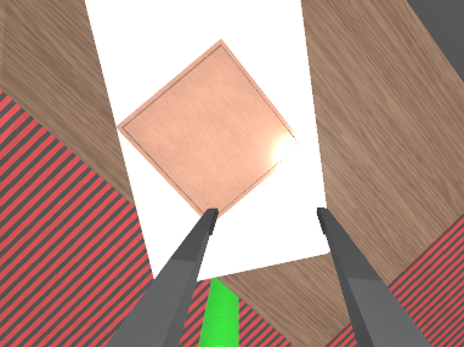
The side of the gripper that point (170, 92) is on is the left.
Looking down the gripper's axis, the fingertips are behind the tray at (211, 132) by 29 cm.
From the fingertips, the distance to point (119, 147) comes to 38 cm.
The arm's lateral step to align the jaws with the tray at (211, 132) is 10 cm left.
